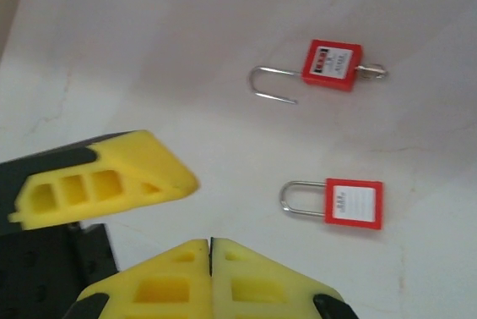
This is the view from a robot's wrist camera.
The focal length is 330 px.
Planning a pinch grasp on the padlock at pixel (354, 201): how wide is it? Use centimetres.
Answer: Approximately 3.8 centimetres.
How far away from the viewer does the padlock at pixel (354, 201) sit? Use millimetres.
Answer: Around 273 millimetres.
